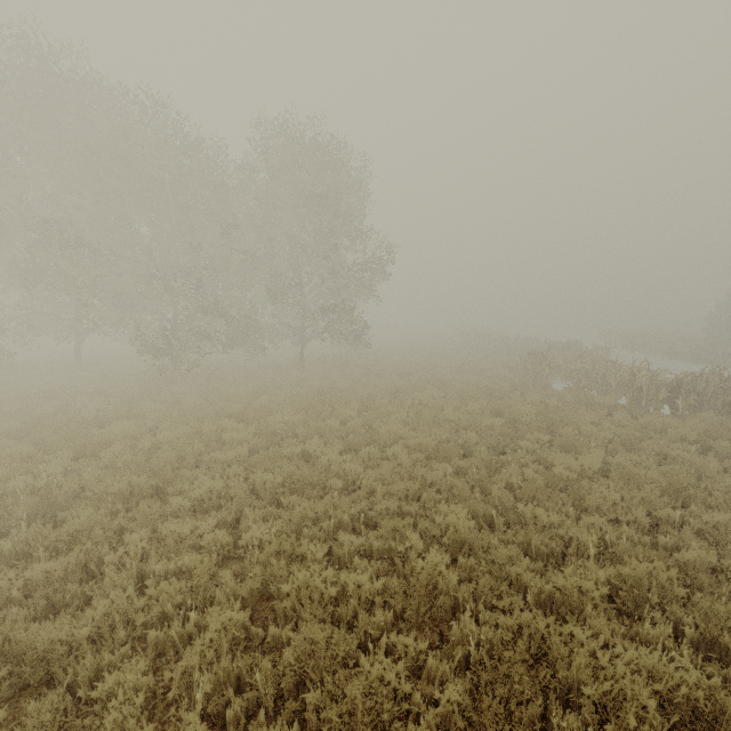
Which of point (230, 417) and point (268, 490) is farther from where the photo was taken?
point (230, 417)

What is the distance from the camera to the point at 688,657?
3.82 m

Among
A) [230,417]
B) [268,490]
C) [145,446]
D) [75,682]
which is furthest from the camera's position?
[230,417]

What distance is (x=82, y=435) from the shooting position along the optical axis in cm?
1029

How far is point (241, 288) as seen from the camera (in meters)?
20.5

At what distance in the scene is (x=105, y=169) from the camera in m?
16.8

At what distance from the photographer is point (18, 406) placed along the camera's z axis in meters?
13.2

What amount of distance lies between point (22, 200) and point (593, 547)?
26.0 metres

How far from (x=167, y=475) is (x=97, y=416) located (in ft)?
21.1

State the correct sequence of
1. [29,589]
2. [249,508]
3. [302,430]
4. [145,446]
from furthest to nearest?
[302,430]
[145,446]
[249,508]
[29,589]

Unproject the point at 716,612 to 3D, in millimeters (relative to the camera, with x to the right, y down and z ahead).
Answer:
(4005, 2820, 4168)

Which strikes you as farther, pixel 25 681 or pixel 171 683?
pixel 25 681

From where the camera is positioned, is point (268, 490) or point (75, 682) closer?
point (75, 682)

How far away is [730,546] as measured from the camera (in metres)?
5.54

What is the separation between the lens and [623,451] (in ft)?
30.2

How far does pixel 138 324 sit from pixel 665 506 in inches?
974

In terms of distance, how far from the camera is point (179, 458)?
902 centimetres

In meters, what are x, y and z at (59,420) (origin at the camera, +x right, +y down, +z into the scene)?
(-9.61, 1.74, 11.50)

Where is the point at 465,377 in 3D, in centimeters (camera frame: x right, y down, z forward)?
(514, 62, 1878)

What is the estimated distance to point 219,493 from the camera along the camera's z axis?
7.41 metres

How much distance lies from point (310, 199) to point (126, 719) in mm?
18450

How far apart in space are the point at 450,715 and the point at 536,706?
0.79 m

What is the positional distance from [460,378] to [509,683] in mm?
16327
